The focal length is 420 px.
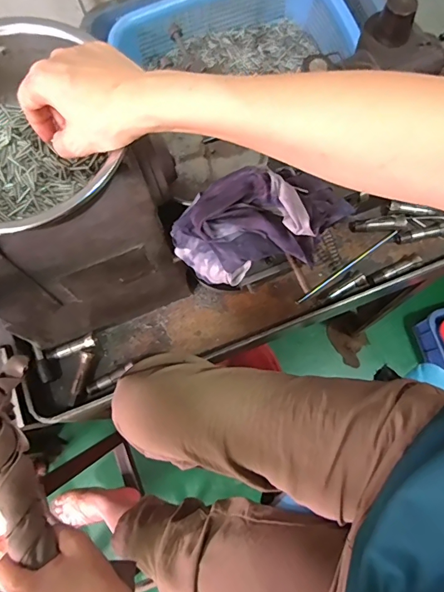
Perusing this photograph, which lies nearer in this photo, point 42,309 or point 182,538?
point 42,309

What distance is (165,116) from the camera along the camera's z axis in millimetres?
275

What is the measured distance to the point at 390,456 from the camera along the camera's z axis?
402 millimetres

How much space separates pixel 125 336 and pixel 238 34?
0.516m

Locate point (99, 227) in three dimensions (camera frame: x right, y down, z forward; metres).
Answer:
(-0.120, -0.068, 0.423)

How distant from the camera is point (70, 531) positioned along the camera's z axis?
1.245ft

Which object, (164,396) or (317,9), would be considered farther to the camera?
(317,9)

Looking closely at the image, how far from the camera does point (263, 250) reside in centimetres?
41.1

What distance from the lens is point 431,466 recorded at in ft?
0.997

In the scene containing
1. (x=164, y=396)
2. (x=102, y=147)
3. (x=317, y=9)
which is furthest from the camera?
(x=317, y=9)

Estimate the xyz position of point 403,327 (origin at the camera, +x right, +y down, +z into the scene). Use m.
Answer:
(0.553, 0.096, 1.262)

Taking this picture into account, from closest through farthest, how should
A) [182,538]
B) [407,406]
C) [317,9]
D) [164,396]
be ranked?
[407,406], [164,396], [182,538], [317,9]

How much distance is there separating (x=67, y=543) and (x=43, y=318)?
264 mm

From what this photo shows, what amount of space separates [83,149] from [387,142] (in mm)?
208

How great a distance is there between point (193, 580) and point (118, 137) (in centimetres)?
52.0

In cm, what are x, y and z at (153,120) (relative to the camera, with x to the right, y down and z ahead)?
(-4.5, -11.5, 28.0)

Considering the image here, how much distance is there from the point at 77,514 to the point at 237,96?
106.7 centimetres

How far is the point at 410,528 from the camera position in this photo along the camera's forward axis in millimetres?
319

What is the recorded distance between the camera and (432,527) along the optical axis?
308 mm

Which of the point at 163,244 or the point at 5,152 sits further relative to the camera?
the point at 163,244

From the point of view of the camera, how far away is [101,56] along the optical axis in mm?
305

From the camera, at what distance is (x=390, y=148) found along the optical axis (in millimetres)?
235

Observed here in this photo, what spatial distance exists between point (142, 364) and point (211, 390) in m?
0.145
